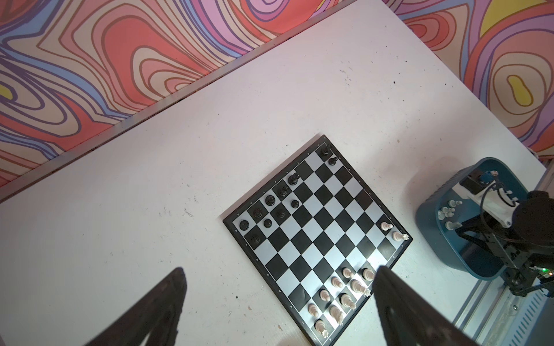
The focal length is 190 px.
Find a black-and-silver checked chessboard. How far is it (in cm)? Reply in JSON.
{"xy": [327, 236], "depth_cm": 38.6}
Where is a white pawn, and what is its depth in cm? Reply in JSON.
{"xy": [347, 272], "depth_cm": 37.0}
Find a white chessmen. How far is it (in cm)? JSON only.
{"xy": [320, 326], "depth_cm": 33.6}
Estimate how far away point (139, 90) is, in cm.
39.8
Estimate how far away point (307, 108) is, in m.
0.48
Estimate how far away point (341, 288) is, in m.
0.36
